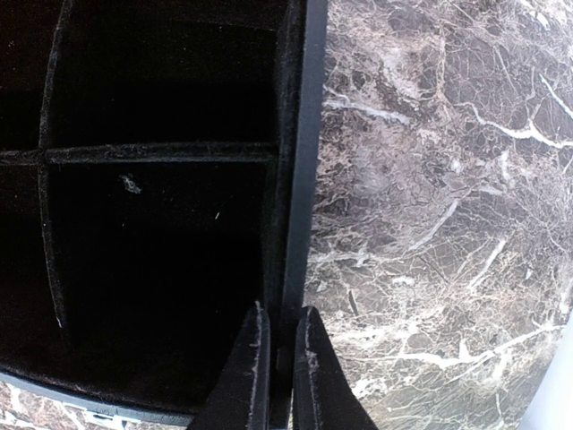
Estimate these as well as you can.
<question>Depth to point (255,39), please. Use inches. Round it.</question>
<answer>5 in</answer>
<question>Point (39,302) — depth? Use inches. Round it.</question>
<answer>4 in</answer>
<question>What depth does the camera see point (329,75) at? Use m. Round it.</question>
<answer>0.14 m</answer>
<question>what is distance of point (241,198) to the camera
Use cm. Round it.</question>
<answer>15 cm</answer>
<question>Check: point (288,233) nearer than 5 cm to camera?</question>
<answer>no</answer>
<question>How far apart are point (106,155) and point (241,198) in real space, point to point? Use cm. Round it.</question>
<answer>7 cm</answer>
